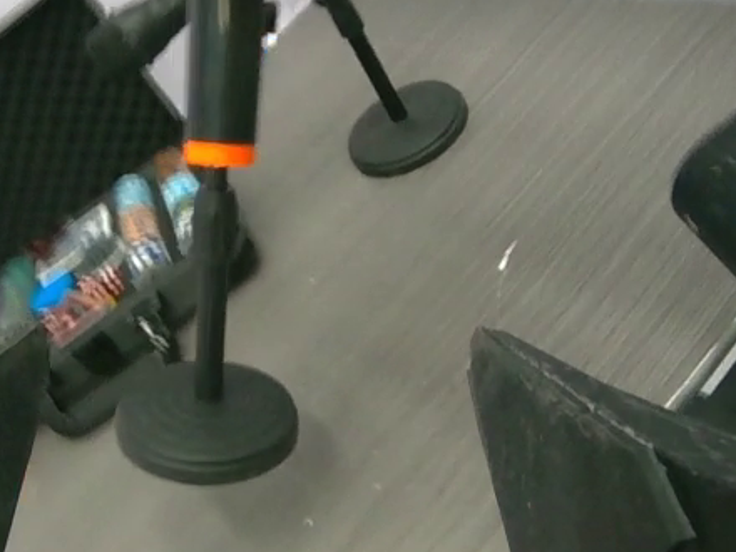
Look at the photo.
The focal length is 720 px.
The photo places the surface at [644, 420] at a depth of 100 mm.
In this image, the depth of the surface at [577, 37] is roughly 654 mm.
The direct distance between the surface at [534, 84] and the surface at [490, 380] works out to 548 mm.
Of the surface at [490, 380] and the surface at [112, 32], the one nearer the lens is the surface at [490, 380].
